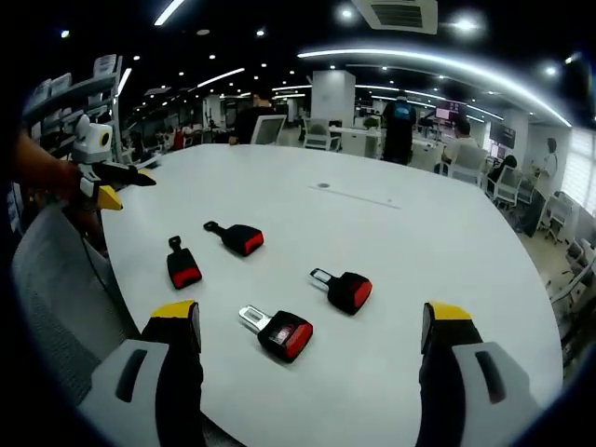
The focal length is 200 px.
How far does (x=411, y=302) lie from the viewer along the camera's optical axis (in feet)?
0.790

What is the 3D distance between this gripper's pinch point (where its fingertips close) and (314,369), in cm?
10.8

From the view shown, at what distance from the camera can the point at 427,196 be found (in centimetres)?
60.9

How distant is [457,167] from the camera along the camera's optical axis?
1.861 m

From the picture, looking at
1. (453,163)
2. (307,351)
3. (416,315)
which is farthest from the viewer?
(453,163)

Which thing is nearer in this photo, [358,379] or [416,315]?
[358,379]

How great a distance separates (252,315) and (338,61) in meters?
5.685

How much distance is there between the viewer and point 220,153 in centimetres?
122.7

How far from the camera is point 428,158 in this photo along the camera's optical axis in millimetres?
2705

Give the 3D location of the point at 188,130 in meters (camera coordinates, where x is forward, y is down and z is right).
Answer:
(4.344, -2.446, -3.179)

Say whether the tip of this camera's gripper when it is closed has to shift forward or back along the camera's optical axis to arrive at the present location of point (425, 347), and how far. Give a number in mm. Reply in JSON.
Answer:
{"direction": "back", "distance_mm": 61}

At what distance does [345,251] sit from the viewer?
0.347m

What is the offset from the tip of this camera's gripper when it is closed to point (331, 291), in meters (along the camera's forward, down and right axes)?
(0.120, 0.033, 0.031)

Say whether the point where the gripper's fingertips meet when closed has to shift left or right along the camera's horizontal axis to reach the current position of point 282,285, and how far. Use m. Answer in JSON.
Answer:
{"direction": "left", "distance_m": 0.036}

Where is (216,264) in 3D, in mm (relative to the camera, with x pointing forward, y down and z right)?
(310, 77, -151)

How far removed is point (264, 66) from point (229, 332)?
6.070m

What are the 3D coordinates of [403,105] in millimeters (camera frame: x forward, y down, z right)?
(2256, -1665, 1454)

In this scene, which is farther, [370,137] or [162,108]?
[162,108]

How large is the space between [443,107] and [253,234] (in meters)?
3.941

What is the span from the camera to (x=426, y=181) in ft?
2.531

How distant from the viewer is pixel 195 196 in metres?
0.562

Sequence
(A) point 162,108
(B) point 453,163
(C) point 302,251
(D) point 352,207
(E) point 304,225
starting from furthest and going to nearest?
(A) point 162,108 → (B) point 453,163 → (D) point 352,207 → (E) point 304,225 → (C) point 302,251

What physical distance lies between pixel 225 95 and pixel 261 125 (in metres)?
5.468

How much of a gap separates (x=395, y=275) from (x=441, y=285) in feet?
0.298

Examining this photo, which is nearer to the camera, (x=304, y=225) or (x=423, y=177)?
(x=304, y=225)

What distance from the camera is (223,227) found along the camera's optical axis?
409 millimetres

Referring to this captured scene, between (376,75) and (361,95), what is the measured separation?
80.7 centimetres
